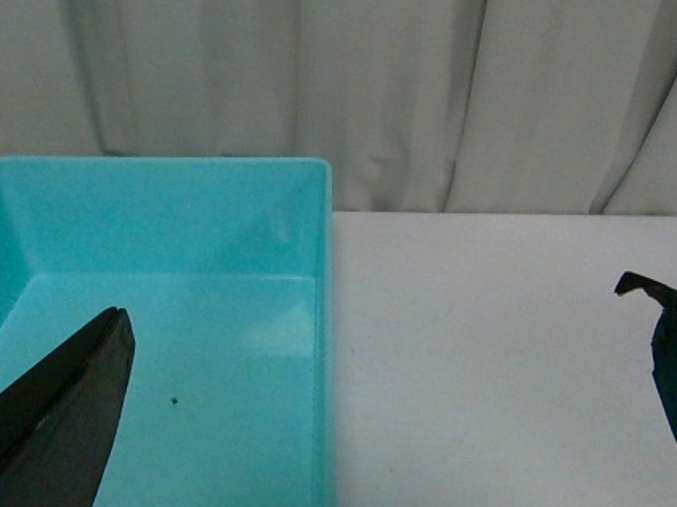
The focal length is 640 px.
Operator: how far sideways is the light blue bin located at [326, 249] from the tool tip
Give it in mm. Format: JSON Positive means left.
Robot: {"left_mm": 6}
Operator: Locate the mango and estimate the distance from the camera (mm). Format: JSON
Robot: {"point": null, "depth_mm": null}
